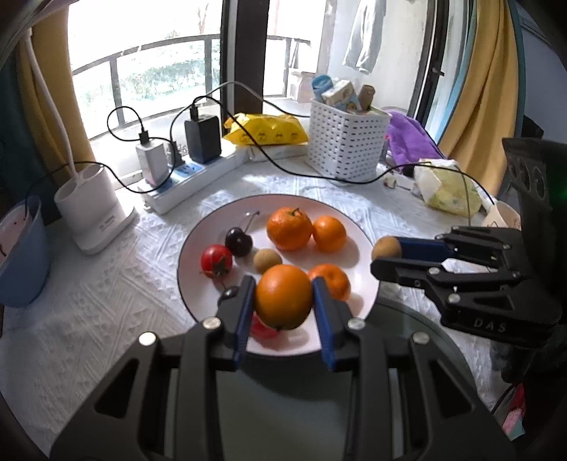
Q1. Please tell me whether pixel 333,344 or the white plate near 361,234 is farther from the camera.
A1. It's the white plate near 361,234.

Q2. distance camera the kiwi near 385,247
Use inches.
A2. Depth: 5.9 inches.

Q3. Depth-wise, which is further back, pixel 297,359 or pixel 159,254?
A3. The more distant is pixel 159,254.

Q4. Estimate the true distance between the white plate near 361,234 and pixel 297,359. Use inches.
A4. 5.2 inches

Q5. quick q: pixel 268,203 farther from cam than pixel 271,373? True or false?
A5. True

